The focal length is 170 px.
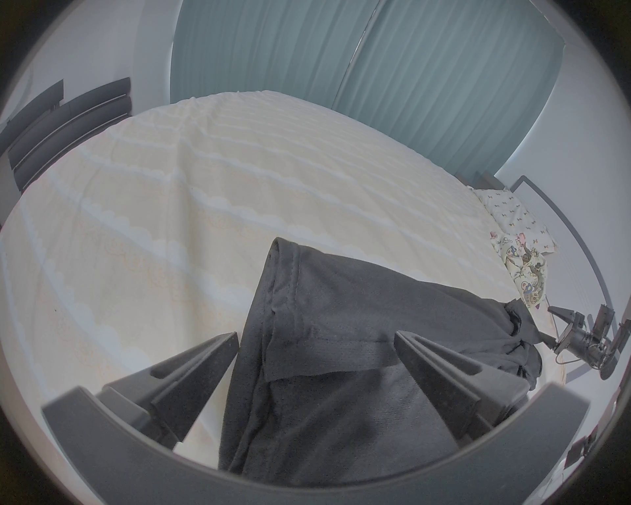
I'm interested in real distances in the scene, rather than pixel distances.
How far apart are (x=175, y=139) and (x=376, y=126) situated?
142.9 cm

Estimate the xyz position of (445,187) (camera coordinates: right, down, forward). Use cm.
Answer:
(52.3, -26.3, 55.9)

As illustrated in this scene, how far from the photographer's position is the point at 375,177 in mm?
311

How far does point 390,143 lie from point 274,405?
0.936m

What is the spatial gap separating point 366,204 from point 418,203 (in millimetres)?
163

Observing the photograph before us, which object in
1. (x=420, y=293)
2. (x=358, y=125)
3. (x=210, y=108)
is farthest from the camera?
(x=358, y=125)

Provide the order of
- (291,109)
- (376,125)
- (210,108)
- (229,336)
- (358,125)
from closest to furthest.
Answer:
(229,336)
(210,108)
(291,109)
(358,125)
(376,125)

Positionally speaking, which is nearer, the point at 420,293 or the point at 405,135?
the point at 420,293

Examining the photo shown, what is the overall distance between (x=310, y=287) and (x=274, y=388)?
0.068 metres

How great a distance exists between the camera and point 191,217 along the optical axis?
0.128 meters

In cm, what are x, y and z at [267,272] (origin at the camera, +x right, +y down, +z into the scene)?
(-3.4, 1.4, 12.0)

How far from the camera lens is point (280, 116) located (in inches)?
16.12

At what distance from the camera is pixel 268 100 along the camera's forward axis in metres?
0.563

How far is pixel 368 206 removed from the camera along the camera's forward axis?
23.3 cm

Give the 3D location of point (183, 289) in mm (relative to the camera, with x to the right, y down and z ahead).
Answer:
(-88, 24, 96)

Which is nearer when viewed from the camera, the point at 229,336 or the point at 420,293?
the point at 229,336

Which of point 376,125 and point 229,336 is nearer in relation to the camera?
point 229,336

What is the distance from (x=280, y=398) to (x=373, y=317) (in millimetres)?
84

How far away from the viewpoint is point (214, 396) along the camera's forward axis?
0.223ft

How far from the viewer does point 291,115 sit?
1.465 feet

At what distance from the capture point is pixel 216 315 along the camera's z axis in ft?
0.320

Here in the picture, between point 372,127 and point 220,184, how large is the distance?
4.760 ft

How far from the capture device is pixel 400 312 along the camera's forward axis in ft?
0.431
